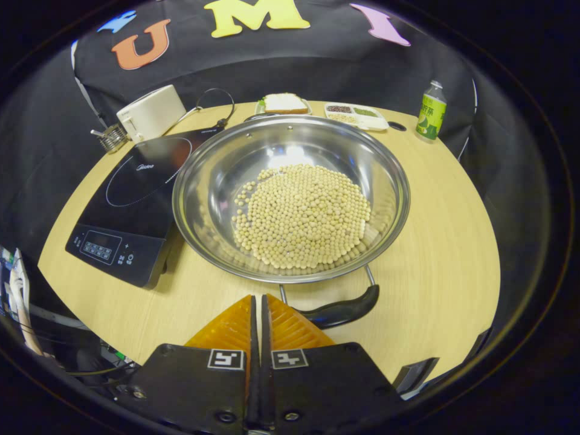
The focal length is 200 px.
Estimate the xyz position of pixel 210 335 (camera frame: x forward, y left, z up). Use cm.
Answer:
(8.0, 3.9, -7.3)

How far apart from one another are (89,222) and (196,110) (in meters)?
0.595

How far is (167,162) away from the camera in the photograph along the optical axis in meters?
0.283

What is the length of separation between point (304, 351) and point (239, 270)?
10.6 centimetres

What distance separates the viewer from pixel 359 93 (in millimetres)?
568

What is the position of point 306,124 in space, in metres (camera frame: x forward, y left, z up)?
(0.280, -0.032, 0.169)

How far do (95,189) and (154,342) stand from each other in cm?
47.3

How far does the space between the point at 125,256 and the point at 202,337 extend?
18.8cm

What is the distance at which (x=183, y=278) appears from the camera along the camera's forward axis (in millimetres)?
215

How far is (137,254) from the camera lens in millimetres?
178

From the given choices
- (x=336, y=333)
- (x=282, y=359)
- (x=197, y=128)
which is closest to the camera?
(x=282, y=359)

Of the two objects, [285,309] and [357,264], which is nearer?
[285,309]

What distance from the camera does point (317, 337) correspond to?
8.7cm

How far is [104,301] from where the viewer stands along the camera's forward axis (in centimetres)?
17.3

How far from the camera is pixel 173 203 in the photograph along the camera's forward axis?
7.98 inches

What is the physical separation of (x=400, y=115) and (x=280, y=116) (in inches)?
18.89

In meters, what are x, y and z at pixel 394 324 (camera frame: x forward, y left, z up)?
(0.171, -0.130, -0.137)

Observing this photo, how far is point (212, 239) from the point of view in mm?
205

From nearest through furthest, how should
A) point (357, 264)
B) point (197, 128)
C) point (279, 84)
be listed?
point (357, 264) → point (197, 128) → point (279, 84)

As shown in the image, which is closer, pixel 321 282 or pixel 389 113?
pixel 321 282

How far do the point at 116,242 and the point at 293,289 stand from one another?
0.808 ft

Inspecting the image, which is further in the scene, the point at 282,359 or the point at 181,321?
the point at 181,321

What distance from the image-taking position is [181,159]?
0.937ft
